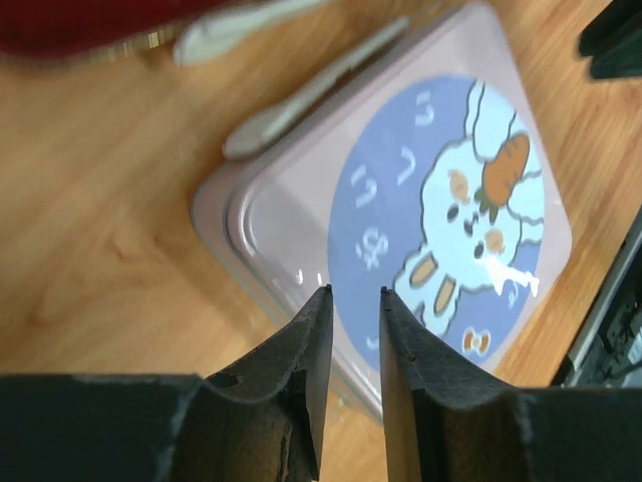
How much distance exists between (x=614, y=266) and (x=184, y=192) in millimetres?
468

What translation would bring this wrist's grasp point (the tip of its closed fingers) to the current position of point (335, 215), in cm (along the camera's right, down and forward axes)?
(-0.6, -3.0, 3.5)

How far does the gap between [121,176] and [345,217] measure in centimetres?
9.9

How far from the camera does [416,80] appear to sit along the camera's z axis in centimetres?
19.9

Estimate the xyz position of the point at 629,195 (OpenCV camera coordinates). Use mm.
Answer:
(340, -51, 446)

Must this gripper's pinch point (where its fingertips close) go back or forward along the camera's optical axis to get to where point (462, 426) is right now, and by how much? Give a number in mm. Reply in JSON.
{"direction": "back", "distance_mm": 106}

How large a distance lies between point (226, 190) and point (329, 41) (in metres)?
0.12

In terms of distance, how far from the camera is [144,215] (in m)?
0.20

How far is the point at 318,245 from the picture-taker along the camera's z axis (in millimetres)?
181

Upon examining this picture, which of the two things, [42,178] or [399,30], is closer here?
[42,178]

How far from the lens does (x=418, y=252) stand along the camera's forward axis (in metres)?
0.21

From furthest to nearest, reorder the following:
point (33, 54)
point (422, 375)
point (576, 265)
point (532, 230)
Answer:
point (576, 265)
point (532, 230)
point (33, 54)
point (422, 375)

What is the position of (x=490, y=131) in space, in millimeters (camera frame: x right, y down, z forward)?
(92, -60, 228)

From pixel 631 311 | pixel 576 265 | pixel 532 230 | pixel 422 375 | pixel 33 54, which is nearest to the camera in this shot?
pixel 422 375

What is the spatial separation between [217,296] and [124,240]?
51 mm

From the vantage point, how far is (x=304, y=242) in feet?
0.58

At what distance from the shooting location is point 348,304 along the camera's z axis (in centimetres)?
19.2

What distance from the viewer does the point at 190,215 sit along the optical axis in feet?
0.69

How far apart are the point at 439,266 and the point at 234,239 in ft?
0.36

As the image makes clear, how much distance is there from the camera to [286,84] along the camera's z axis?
0.23 meters

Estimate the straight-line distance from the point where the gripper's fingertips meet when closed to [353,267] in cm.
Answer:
4.3

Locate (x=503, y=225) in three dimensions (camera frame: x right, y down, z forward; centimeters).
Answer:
(10.6, -0.9, 24.3)

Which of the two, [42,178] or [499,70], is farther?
[499,70]

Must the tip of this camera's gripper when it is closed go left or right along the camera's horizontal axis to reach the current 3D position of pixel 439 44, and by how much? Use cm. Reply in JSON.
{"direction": "right", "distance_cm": 4.5}

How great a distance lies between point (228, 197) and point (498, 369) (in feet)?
0.95

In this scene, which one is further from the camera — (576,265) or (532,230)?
(576,265)

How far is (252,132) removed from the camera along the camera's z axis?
19.3 cm
